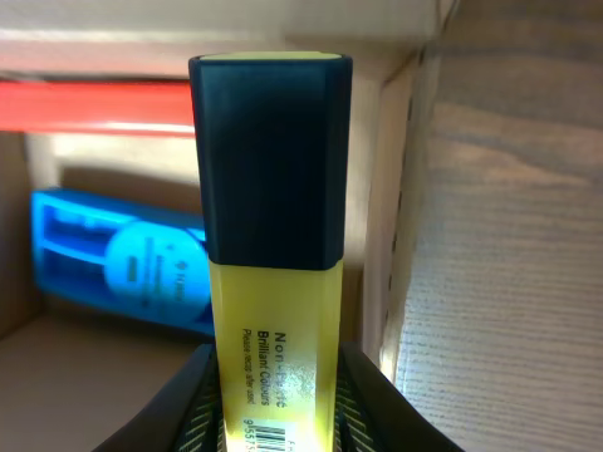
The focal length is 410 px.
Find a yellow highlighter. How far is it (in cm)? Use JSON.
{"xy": [269, 94], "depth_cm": 6.1}
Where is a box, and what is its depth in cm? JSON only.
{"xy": [10, 369], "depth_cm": 18.6}
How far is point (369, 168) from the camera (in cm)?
18.8
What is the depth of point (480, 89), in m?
0.17
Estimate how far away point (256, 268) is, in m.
0.07
